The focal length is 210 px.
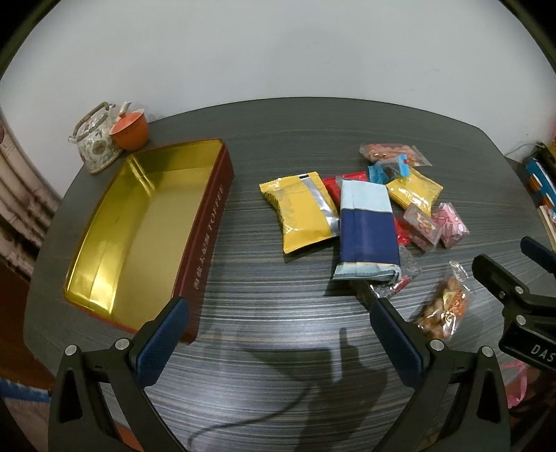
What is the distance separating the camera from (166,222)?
0.245m

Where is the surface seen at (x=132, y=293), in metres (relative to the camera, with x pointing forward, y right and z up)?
(0.198, -0.166, -0.067)

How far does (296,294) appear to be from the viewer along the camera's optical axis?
19.2cm

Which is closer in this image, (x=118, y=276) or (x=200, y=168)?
(x=118, y=276)

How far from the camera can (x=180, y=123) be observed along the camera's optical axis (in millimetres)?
390

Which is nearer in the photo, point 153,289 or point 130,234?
point 153,289

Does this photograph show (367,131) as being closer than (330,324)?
No

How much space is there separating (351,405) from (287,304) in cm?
11.4

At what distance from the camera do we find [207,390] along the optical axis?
0.481 feet

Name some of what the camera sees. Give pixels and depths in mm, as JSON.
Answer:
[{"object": "white wall", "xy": [278, 52], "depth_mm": 315}]

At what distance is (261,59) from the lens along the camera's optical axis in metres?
0.329

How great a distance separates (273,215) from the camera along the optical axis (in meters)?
0.239

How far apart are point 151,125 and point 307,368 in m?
0.577

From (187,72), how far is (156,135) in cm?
15.8

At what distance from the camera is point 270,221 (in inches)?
9.29

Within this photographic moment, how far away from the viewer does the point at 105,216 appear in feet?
0.694

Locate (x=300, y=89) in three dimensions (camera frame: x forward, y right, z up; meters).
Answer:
(0.388, 0.049, 0.317)

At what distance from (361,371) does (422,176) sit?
265mm
